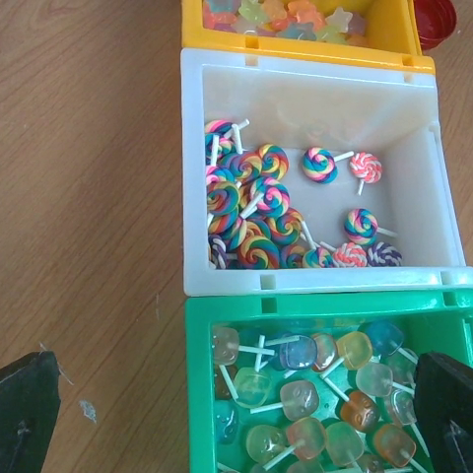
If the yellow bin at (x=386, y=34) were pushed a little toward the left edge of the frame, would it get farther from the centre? no
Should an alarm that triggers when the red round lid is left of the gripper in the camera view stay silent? yes
